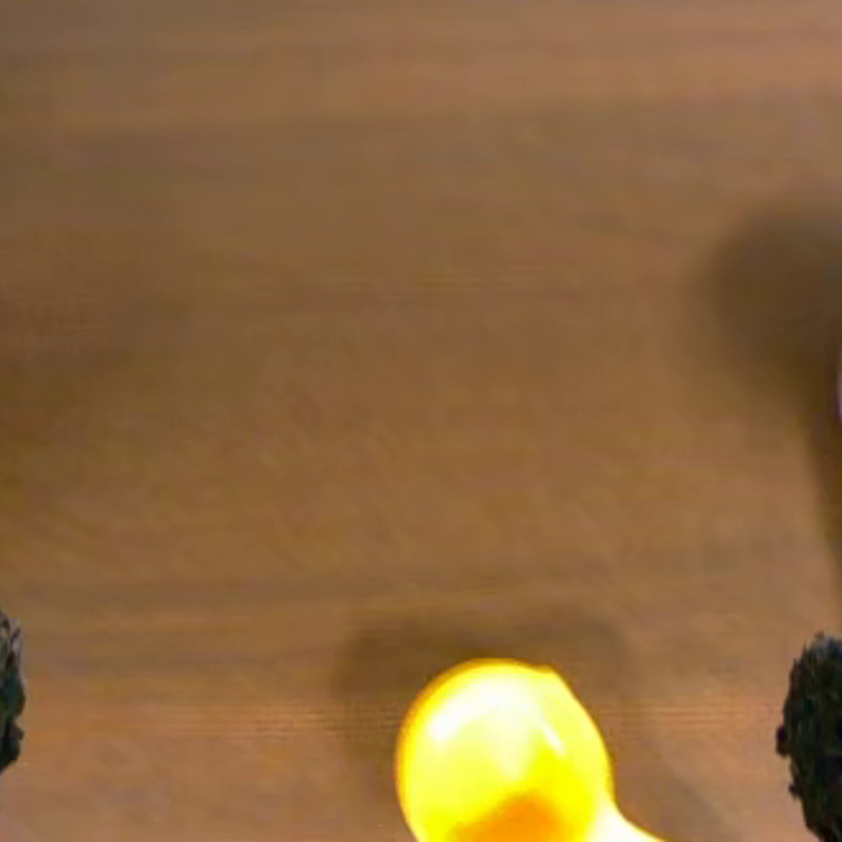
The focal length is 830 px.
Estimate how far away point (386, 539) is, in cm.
32.5
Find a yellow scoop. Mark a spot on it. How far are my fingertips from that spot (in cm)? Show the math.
Where the fingertips would meet: pixel (409, 677), depth: about 9.5 cm
Yellow scoop: pixel (503, 756), depth: about 28.0 cm
Ahead = object depth - fingertip depth = 28.0 - 9.5 = 18.5 cm
Right of the fingertips: about 3.0 cm
Down from the fingertips: about 9.2 cm
Total distance = sqrt(ahead^2 + right^2 + down^2) = sqrt(18.5^2 + 3.0^2 + 9.2^2) = 20.9 cm
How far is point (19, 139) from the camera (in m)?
0.427
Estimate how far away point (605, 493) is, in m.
0.329
